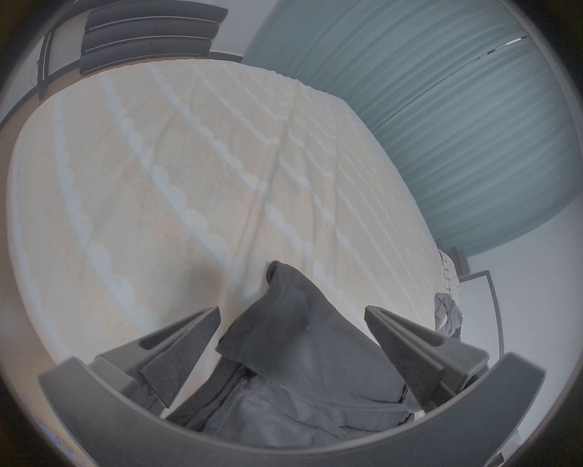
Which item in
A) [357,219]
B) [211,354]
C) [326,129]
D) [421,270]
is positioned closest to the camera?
[211,354]

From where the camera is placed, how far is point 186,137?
0.446 ft

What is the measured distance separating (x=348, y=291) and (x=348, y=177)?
0.780 ft

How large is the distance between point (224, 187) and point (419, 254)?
2.268 feet

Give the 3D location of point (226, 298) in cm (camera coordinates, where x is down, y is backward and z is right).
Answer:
(5.0, -11.2, -5.0)

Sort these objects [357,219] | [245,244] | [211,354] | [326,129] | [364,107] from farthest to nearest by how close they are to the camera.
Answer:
[364,107] > [326,129] > [357,219] > [245,244] > [211,354]

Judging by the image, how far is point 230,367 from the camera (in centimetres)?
8.9

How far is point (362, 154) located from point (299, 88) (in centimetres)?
31.4

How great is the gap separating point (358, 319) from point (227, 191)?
0.231 m

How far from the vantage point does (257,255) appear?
0.142 metres

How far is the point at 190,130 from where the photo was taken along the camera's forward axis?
0.463 ft

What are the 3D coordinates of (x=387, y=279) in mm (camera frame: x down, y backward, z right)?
(92, -280, 193)

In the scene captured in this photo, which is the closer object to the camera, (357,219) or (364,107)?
(357,219)

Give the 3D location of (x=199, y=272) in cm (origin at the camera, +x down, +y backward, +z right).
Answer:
(2.9, -10.8, -7.0)

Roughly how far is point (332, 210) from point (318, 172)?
7.4 centimetres

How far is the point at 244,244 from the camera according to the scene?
135 millimetres

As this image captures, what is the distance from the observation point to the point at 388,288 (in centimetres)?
27.2

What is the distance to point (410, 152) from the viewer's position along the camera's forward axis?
1065mm

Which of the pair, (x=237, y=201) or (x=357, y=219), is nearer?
(x=237, y=201)

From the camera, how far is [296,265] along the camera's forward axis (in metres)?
0.163

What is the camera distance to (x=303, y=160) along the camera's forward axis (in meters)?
0.239

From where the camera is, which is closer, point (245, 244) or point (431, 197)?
point (245, 244)

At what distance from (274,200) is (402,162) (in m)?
1.532
